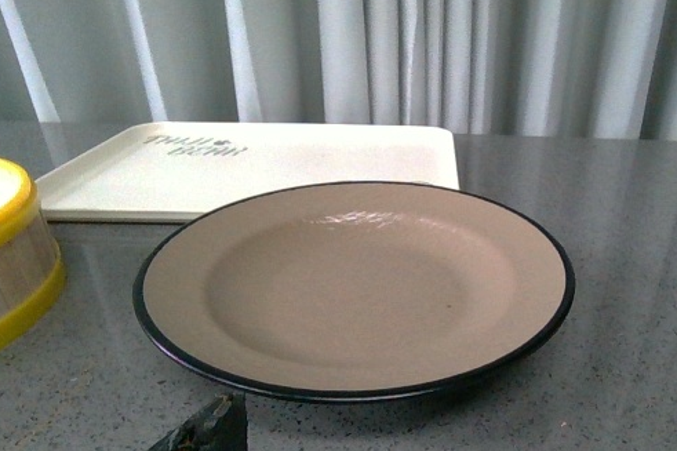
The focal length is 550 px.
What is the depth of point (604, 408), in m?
0.265
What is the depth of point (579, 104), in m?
0.699
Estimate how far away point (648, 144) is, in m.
0.664
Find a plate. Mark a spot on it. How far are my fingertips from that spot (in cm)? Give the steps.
Where the fingertips would meet: pixel (455, 410), depth ~ 10.0 cm
Plate: pixel (350, 288), depth ~ 32.6 cm
Forward = object depth - fingertip depth = 32.6 - 10.0 = 22.6 cm
Right of the fingertips ~ -4.4 cm
Down from the fingertips ~ -2.1 cm
Total distance = sqrt(forward**2 + right**2 + down**2) = sqrt(22.6**2 + (-4.4)**2 + (-2.1)**2) = 23.1 cm
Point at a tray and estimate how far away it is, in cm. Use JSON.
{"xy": [261, 170], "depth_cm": 56.3}
